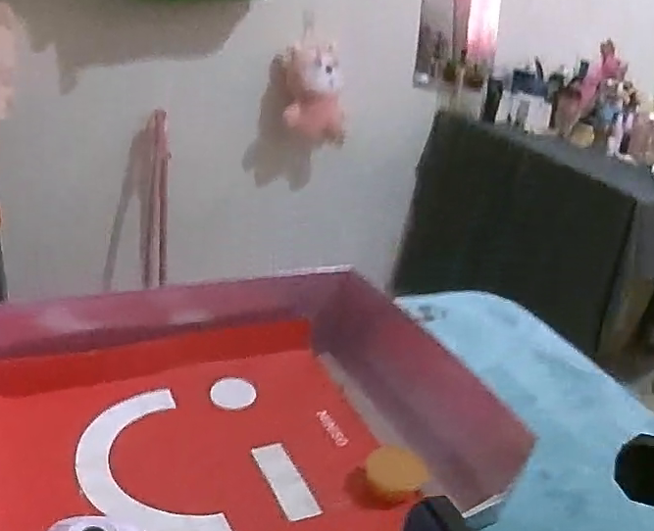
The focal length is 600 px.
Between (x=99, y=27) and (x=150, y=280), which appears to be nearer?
(x=99, y=27)

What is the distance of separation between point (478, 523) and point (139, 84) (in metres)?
1.159

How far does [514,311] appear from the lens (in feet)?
2.075

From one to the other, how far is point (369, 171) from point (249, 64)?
0.458 meters

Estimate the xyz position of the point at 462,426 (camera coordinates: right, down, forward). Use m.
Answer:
(0.091, 0.101, 0.379)

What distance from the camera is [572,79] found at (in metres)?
1.715

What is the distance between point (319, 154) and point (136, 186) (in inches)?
18.52

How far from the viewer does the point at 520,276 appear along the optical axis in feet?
4.638

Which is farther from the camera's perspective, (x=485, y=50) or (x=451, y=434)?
(x=485, y=50)

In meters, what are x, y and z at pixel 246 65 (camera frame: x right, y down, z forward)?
(-0.166, -0.462, 1.333)

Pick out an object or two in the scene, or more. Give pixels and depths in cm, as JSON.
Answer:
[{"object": "pink-walled tray", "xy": [125, 307], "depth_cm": 40.1}, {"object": "orange disc", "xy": [395, 473], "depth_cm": 34.9}, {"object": "cluttered dark-clothed table", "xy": [594, 200], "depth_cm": 121.7}]

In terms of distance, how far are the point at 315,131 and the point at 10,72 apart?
678 millimetres

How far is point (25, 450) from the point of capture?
0.328m

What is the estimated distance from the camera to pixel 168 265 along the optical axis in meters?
1.441

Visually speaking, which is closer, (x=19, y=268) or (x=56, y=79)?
(x=56, y=79)

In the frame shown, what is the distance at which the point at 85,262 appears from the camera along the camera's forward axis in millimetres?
1323

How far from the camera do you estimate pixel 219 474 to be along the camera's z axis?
0.348 meters

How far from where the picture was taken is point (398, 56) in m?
1.530
